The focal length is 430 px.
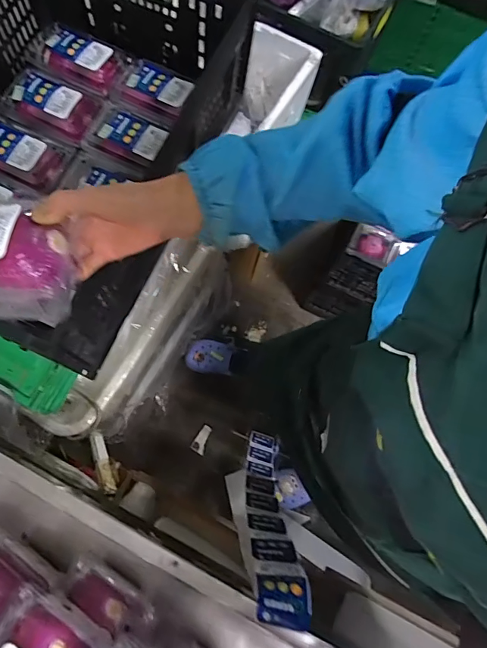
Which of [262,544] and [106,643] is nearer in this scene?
[106,643]

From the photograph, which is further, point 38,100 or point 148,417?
point 148,417

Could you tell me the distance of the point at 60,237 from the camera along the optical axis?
0.357m

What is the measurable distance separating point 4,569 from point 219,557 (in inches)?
17.38

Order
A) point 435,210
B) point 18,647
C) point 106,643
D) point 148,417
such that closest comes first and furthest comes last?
point 435,210 < point 18,647 < point 106,643 < point 148,417

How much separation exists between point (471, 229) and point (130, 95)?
2.181 ft

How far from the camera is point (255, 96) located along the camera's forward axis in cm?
99.9

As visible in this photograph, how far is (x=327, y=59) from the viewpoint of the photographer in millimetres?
1025

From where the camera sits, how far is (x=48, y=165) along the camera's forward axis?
25.28 inches

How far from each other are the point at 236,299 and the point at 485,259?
1.215 metres

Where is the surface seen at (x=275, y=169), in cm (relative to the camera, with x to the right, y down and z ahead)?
(2.5, -14.0, 37.6)

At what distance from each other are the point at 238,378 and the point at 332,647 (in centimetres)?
82.4

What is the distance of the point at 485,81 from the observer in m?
0.234

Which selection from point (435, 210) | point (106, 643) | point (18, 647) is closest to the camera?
point (435, 210)

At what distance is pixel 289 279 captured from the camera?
49.89 inches

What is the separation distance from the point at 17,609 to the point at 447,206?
0.473 meters

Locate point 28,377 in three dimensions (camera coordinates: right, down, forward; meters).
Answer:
(-0.356, 0.084, 0.667)

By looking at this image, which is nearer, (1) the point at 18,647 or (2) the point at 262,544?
(1) the point at 18,647

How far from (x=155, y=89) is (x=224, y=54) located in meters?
0.146

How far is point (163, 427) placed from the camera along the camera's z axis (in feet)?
4.337

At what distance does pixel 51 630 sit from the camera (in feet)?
1.254

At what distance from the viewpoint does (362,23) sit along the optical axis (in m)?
1.083

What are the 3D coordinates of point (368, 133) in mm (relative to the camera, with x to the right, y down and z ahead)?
(94, -151, 337)
